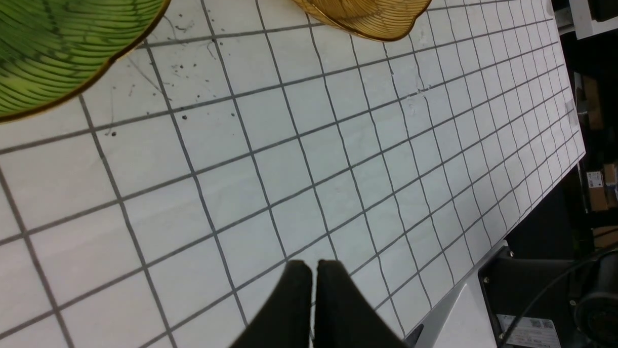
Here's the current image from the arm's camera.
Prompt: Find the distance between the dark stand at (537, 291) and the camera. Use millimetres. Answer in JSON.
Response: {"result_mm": 499}

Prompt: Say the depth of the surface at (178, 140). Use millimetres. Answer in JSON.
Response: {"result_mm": 284}

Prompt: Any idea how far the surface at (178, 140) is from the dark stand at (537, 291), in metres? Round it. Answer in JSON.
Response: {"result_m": 0.42}

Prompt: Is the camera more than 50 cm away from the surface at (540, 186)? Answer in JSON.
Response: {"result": true}

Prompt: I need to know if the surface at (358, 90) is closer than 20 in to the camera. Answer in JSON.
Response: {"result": true}

